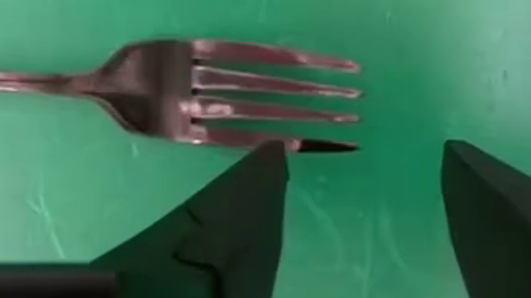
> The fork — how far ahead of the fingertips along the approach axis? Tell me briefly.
2.5 cm or so.
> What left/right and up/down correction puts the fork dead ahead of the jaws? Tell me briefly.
Roughly 5.0 cm left and 0.8 cm up.
